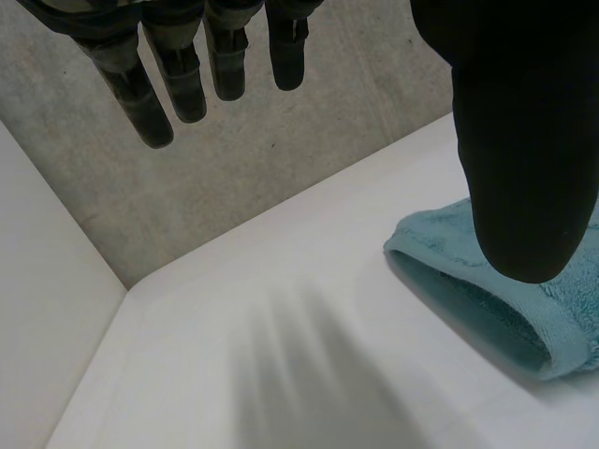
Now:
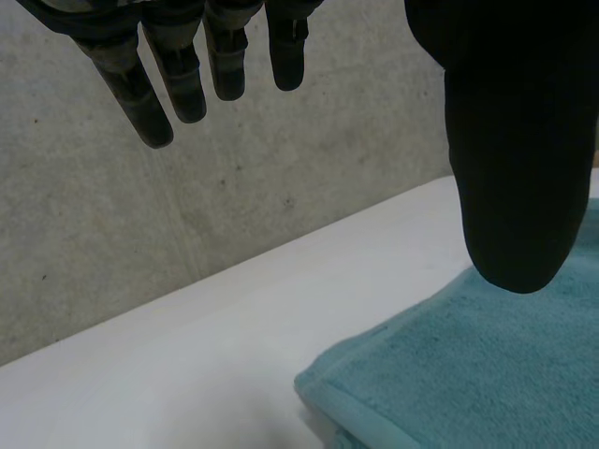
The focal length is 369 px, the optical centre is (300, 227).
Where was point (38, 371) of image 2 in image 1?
[289, 214]
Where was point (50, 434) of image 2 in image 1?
[338, 237]
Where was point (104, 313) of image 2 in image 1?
[319, 175]
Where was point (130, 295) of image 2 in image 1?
[337, 158]
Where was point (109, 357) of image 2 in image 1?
[346, 198]
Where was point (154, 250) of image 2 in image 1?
[354, 115]
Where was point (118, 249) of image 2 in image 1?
[325, 117]
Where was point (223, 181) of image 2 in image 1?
[410, 41]
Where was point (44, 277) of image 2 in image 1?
[273, 145]
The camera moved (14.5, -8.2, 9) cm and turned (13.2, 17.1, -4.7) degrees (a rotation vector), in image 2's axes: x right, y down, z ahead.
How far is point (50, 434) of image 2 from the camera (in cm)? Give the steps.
Same point in image 1: (338, 237)
Lens distortion: small
Without the rotation = (338, 237) rotated by (-13.2, -17.1, 4.7) degrees = (221, 324)
Parallax in x = 221 - 50 = 171 px
Pixels from centre = 221 - 300 = -79 px
Depth = (focal length · move right - pixels from centre · move ahead) / parallax = (369 · 14.5 - (-79) · 9) / 171 = (5350.5 - (-711)) / 171 = 6061.5 / 171 = 35.4 cm
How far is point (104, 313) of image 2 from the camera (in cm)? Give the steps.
Same point in image 1: (319, 175)
Lens distortion: small
Without the rotation = (319, 175) rotated by (-13.2, -17.1, 4.7) degrees = (208, 258)
Parallax in x = 208 - 104 = 104 px
Pixels from centre = 208 - 300 = -92 px
Depth = (focal length · move right - pixels from centre · move ahead) / parallax = (369 · 14.5 - (-92) · 9) / 104 = (5350.5 - (-828)) / 104 = 6178.5 / 104 = 59.4 cm
